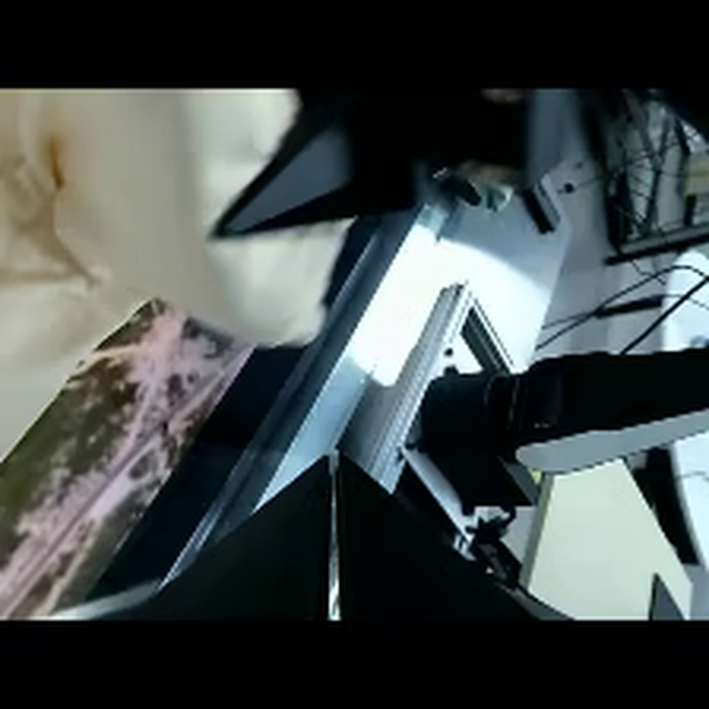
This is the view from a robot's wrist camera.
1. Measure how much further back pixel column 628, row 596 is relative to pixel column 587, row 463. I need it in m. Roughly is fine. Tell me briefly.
Measured from the camera, pixel column 628, row 596 sits behind pixel column 587, row 463 by 0.42 m.
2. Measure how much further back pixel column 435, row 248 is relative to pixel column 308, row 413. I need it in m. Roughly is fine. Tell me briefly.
Measured from the camera, pixel column 435, row 248 sits behind pixel column 308, row 413 by 0.18 m.
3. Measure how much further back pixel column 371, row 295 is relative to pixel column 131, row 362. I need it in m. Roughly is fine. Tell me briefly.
Measured from the camera, pixel column 371, row 295 sits behind pixel column 131, row 362 by 0.21 m.
